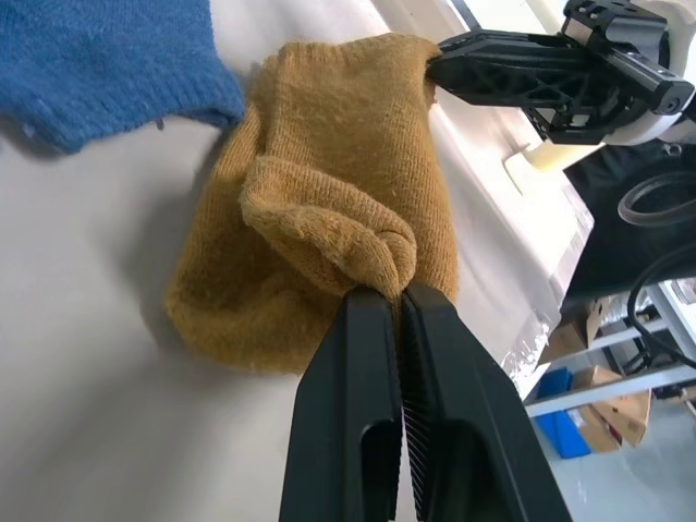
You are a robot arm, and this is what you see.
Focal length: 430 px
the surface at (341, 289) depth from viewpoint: 0.099m
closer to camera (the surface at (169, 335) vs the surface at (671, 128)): the surface at (169, 335)
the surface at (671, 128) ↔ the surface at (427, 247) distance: 0.217m
